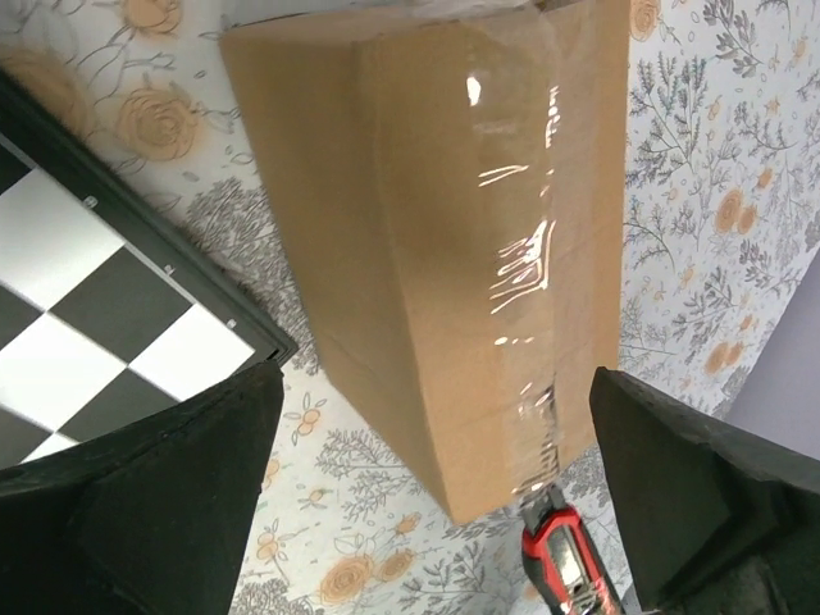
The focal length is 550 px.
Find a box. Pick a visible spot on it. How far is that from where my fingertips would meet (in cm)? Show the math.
Where the fingertips would meet: at (436, 382), depth ≈ 14.9 cm
Box: at (406, 165), depth ≈ 14.3 cm
Forward = object depth - fingertip depth = 14.3 - 14.9 = -0.6 cm
Right of the fingertips ≈ -0.8 cm
Down from the fingertips ≈ -5.7 cm
Distance = √(forward² + right² + down²) = √((-0.6)² + (-0.8)² + (-5.7)²) = 5.8 cm
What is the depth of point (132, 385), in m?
0.22
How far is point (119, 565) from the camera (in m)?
0.08
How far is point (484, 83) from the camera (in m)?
0.14
